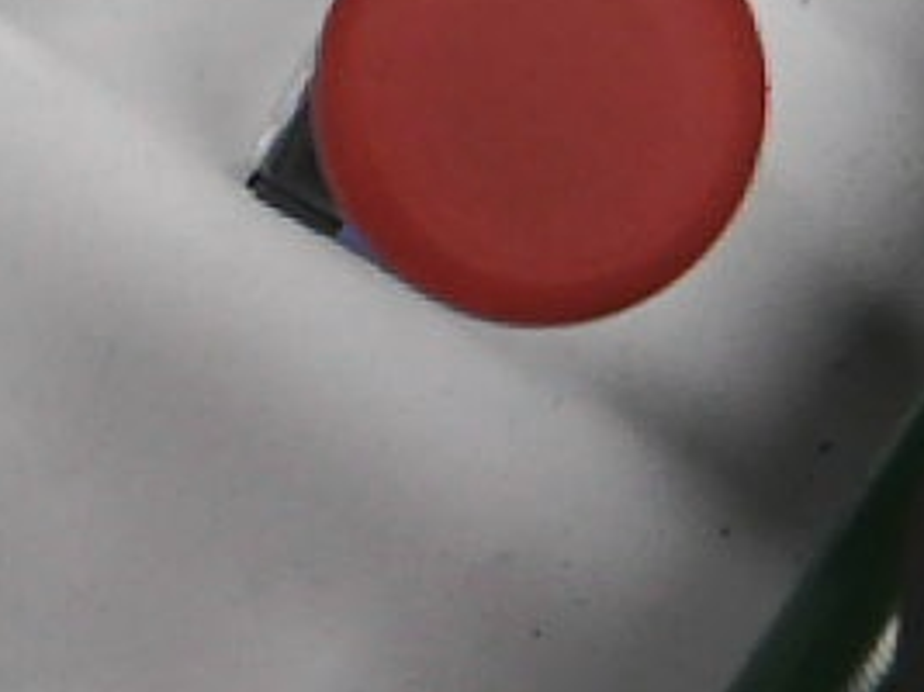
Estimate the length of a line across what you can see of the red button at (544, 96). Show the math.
True size ~ 3.7 cm
Edge pixels: (313, 96), (763, 96)
Size in the image = 763 - 313 = 450 px
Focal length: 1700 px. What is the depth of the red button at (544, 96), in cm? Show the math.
Distance = focal length * true size / size in the image = 1700 * 3.7 / 450 = 14.0 cm
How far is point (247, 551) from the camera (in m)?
0.213
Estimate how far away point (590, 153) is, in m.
0.140
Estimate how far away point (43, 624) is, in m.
0.212
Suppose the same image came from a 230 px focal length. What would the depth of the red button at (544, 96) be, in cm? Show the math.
Distance = focal length * true size / size in the image = 230 * 3.7 / 450 = 1.9 cm
